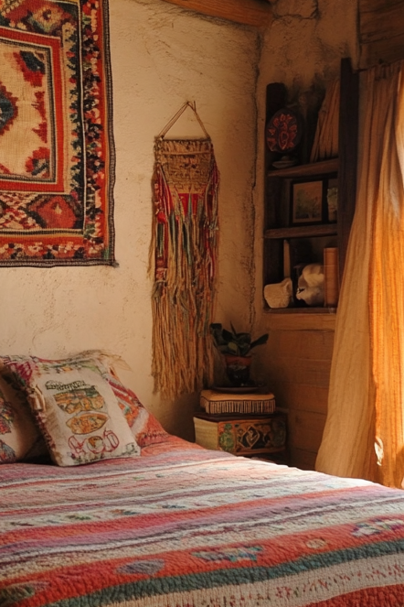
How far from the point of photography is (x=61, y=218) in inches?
151

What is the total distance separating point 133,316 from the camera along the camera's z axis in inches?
160

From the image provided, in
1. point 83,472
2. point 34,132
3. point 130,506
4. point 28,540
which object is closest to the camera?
point 28,540

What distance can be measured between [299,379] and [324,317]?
0.32 m

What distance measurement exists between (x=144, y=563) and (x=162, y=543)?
0.13 m

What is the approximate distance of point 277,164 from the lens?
4.15m

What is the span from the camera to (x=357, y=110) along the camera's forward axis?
3.90 metres

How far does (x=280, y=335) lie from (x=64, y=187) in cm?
117

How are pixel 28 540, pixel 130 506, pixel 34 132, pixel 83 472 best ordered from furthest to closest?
pixel 34 132, pixel 83 472, pixel 130 506, pixel 28 540

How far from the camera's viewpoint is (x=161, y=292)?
13.6 ft

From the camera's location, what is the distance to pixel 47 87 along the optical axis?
3.81 m

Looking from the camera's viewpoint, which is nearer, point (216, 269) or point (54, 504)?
point (54, 504)

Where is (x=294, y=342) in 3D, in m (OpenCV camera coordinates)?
(0.40, 0.17, 4.17)

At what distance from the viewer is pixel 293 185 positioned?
424 cm

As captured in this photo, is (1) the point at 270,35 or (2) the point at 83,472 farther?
(1) the point at 270,35

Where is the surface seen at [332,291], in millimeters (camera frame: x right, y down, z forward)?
(524, -46, 3932)

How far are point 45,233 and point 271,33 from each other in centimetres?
145

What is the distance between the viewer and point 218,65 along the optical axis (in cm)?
433

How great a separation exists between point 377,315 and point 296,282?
0.62 meters

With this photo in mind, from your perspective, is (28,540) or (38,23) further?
(38,23)

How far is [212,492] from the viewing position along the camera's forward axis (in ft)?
8.83

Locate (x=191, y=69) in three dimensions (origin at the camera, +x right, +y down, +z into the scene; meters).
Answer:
(-0.05, -1.02, 4.24)

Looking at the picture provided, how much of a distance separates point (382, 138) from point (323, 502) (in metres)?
1.63
